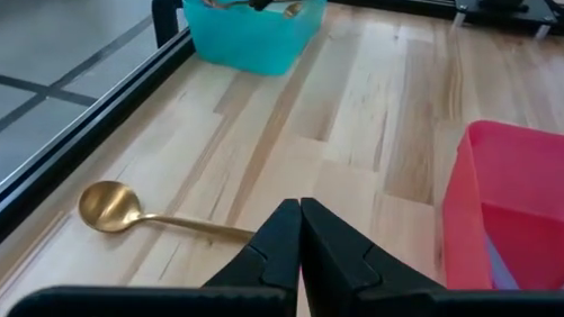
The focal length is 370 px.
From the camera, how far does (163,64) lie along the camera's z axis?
382mm

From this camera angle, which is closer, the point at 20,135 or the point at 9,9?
the point at 20,135

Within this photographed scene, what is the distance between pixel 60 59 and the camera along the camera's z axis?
7.072 feet

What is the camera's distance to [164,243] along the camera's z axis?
0.796 ft

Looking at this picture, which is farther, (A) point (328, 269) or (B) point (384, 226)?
(B) point (384, 226)

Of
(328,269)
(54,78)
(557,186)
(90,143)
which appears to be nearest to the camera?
(328,269)

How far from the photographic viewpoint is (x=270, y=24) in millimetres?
368

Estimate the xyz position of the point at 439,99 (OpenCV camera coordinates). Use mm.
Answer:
(165, -62, 386)

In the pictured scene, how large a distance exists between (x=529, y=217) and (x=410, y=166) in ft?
0.297

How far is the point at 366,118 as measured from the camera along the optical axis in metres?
0.355

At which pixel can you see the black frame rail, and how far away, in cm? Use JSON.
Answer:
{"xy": [54, 161], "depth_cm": 27.0}

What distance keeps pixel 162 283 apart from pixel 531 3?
60.5cm

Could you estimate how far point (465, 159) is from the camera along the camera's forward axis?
0.754ft

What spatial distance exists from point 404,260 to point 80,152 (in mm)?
260

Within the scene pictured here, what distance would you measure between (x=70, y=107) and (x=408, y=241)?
1.969 m

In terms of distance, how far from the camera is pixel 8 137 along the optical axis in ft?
5.324

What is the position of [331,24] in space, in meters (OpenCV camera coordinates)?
(0.069, -0.188, 0.509)

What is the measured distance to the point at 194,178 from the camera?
28.8 cm

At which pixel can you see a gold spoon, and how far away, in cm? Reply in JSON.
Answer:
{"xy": [110, 208], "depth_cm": 24.5}
